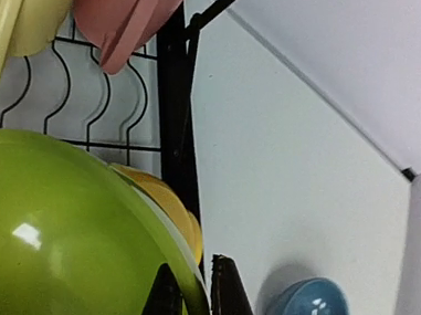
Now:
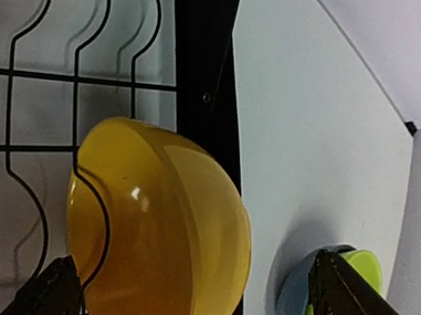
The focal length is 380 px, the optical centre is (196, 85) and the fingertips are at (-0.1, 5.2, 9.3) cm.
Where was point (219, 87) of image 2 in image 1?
[183, 145]
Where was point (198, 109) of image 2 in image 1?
[171, 162]
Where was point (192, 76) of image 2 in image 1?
[169, 140]
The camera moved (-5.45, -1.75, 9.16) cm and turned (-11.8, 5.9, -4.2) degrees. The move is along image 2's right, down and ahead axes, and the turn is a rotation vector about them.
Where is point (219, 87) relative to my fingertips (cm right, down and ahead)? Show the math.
Match in image 1: (183, 145)
Lens distortion: small
Corrected for the turn = (183, 145) rotated by (11.8, -5.9, 4.2) degrees = (142, 64)
Parallax in x = 142 - 219 = -77 px
Pixels from centre = 142 - 196 = -54 px
Depth = (focal length · move right - pixels from centre · move ahead) / parallax = (380 · (-5.45) - (-54) · 9.16) / (-77) = (-2071 - (-494.64)) / (-77) = -1576.36 / (-77) = 20.5 cm
Right of the camera = (x - centre x) · depth / focal length = (219 - 196) · 20.5 / 380 = 1.2 cm
Down from the camera = (y - centre y) · depth / focal length = (87 - 85) · 20.5 / 380 = 0.1 cm
From the fingertips = (right, down, depth) - fingertips = (1.2, 0.1, 20.5) - (-0.1, 5.2, 9.3) = (1.3, -5.1, 11.2) cm
Is that point where the fingertips would close? no
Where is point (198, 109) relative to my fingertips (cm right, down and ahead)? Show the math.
Match in image 1: (171, 162)
Lens distortion: small
Corrected for the turn = (171, 162) rotated by (11.8, -5.9, 4.2) degrees = (129, 80)
Parallax in x = 129 - 198 = -69 px
Pixels from centre = 129 - 196 = -67 px
Depth = (focal length · move right - pixels from centre · move ahead) / parallax = (380 · (-5.45) - (-67) · 9.16) / (-69) = (-2071 - (-613.72)) / (-69) = -1457.28 / (-69) = 21.1 cm
Right of the camera = (x - centre x) · depth / focal length = (198 - 196) · 21.1 / 380 = 0.1 cm
Down from the camera = (y - centre y) · depth / focal length = (109 - 85) · 21.1 / 380 = 1.3 cm
From the fingertips = (right, down, depth) - fingertips = (0.1, 1.3, 21.1) - (-0.1, 5.2, 9.3) = (0.2, -3.9, 11.8) cm
Is that point where the fingertips would close? no
